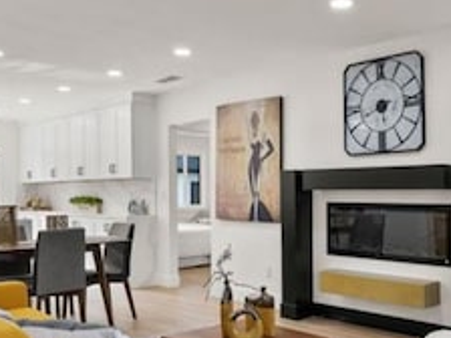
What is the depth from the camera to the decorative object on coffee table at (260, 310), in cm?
348.8
